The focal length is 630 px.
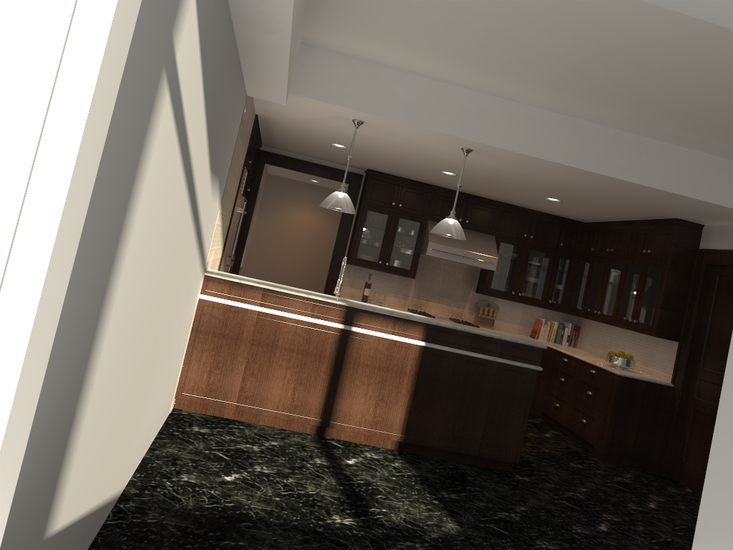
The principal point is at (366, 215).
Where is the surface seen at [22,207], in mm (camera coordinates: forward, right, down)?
(1093, -595, -14)

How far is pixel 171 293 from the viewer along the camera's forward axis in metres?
3.36

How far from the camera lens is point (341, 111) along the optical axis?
5.18m

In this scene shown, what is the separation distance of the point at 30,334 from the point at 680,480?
6741 millimetres

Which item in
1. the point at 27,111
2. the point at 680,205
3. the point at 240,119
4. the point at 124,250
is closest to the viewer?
the point at 27,111

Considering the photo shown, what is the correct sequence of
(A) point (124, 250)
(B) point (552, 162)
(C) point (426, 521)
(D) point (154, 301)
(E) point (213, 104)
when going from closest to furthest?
(A) point (124, 250) < (D) point (154, 301) < (E) point (213, 104) < (C) point (426, 521) < (B) point (552, 162)

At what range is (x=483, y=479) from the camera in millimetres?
4899

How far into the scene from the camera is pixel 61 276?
3.88 ft

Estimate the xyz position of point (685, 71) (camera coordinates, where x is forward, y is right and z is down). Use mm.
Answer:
(3828, 1931, -872)

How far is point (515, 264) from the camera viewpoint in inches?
331

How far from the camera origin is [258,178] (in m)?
8.25

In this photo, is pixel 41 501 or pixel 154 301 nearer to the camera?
pixel 41 501

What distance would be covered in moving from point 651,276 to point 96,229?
6408 mm

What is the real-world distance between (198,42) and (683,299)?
19.4 feet

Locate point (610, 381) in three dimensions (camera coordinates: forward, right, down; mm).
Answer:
(6555, 2528, 1722)

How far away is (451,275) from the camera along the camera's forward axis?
8573mm

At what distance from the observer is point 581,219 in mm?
8328

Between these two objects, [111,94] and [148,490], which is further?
[148,490]

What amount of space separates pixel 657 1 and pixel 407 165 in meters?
5.75

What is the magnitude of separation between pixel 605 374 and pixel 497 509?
114 inches

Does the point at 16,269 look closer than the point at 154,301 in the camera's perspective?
Yes

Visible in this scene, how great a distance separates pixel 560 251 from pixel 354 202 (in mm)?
2839

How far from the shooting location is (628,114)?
490 cm
